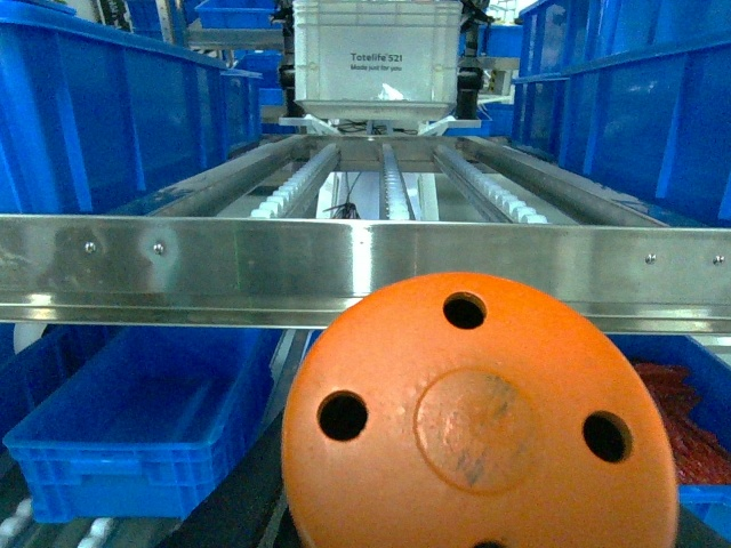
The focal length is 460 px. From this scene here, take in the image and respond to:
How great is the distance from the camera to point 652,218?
0.411 m

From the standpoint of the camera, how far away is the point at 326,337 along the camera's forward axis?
77 mm

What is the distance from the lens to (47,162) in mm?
370

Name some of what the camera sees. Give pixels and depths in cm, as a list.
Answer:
- round orange plastic cap (480,417): 6.8 cm
- white box (377,58): 101.5 cm

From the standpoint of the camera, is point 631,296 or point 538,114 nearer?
point 631,296

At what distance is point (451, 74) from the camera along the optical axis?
40.51 inches

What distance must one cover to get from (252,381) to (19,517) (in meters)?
0.417

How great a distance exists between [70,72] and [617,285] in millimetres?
492

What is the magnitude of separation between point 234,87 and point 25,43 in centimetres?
64.8

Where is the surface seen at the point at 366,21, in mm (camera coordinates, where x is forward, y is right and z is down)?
(995, -17, -578)

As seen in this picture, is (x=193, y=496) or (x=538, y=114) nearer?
(x=193, y=496)

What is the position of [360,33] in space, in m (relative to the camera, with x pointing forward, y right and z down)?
(0.999, -0.030, -0.553)

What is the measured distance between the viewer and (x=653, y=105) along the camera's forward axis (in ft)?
1.739

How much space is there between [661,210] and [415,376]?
452 millimetres

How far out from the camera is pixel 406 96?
1.041 m

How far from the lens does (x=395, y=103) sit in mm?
1041

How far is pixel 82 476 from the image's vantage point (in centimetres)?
69.3

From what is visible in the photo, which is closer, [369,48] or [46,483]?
[46,483]
